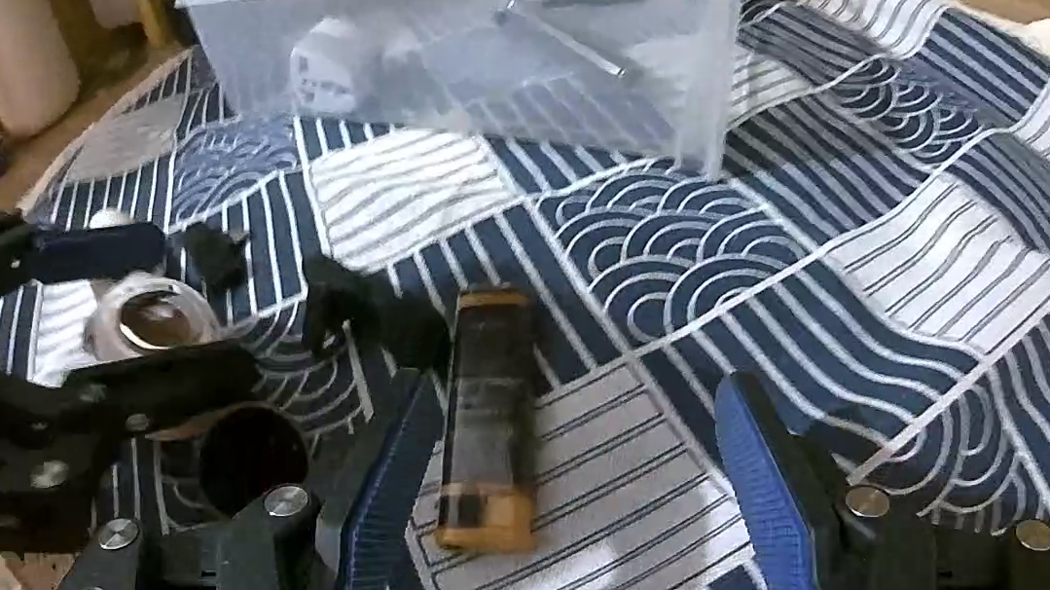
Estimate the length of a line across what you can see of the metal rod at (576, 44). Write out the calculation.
Real size ≈ 4.8 cm
Edges: (507, 5), (627, 74)
Size in pixels = √((627 − 507)² + (74 − 5)²) = 138 px
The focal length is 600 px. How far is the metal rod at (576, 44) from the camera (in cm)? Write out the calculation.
Depth = focal length × real size / size in pixels = 600 × 4.8 / 138 = 20.9 cm
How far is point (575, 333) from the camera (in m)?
0.175
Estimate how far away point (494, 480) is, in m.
0.134
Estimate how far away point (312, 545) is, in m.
0.070
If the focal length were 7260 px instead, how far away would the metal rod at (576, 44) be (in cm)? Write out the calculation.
Depth = focal length × real size / size in pixels = 7260 × 4.8 / 138 = 252.5 cm
